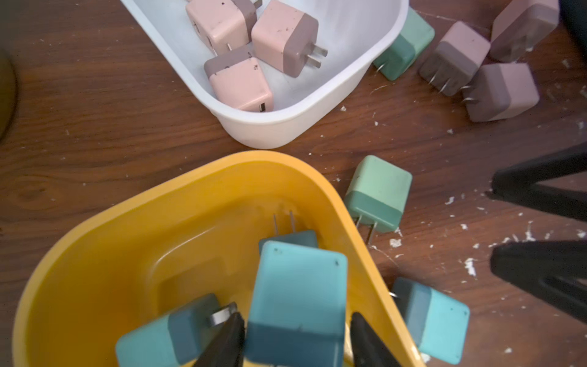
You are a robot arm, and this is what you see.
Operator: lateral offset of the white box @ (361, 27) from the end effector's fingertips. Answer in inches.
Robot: right by 2.3 inches
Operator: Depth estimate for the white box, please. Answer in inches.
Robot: 6.8 inches
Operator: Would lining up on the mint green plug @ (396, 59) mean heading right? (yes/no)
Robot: yes
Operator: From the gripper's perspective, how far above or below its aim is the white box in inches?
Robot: up by 5.2 inches
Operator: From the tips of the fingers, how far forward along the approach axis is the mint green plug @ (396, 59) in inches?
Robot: 6.1 inches
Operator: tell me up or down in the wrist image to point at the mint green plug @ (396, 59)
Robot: up
